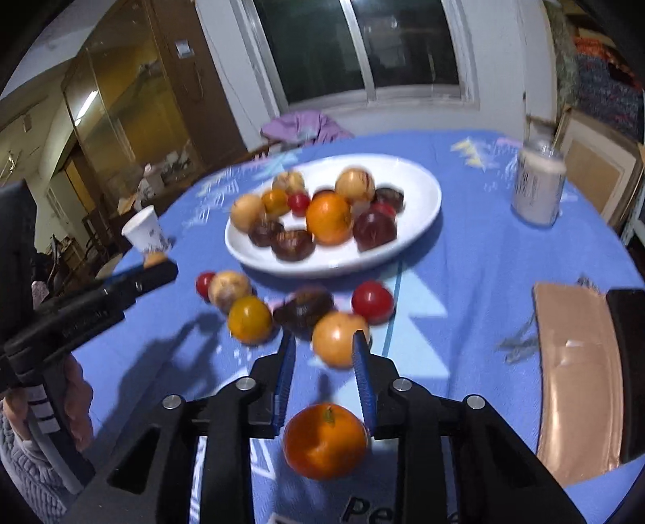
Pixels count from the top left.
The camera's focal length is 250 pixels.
1. Straight-line distance, the spot at [391, 375] to the spot at [127, 193]? [inches] Return JSON.
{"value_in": 82.7}
2. What's the distance between the spot at [204, 356] and the spot at [323, 199]? [inches] Return JSON.
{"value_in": 7.4}
3. The spot at [127, 193] — depth? [inches] Return JSON.
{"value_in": 54.3}
4. the spot at [204, 356] or the spot at [391, 375] nearer to camera
Return JSON.
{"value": "spot at [391, 375]"}
5. How far does the spot at [376, 111] lie from the point of view of this shot? [inches] Return JSON.
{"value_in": 43.1}
